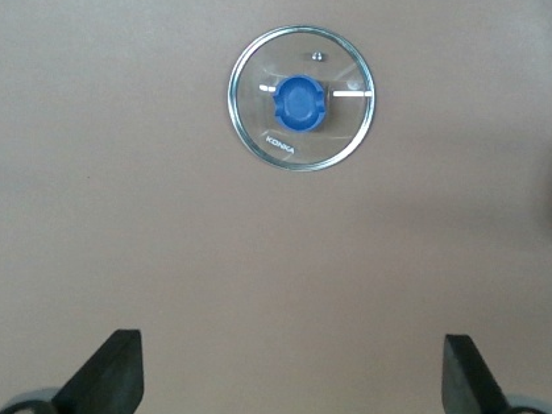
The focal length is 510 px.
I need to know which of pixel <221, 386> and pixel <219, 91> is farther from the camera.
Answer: Pixel <221, 386>
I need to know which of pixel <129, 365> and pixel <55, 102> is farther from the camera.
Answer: Pixel <55, 102>
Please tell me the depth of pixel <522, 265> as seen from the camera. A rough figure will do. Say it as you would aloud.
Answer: Sixty-four centimetres
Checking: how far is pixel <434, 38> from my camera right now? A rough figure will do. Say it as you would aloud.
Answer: Fifty-seven centimetres
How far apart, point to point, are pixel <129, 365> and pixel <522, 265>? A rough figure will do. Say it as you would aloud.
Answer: Sixty centimetres
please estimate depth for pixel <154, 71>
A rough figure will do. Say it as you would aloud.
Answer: Sixty-one centimetres
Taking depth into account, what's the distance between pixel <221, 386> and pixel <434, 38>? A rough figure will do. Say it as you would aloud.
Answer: Fifty-three centimetres
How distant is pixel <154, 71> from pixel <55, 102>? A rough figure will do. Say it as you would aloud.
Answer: Thirteen centimetres
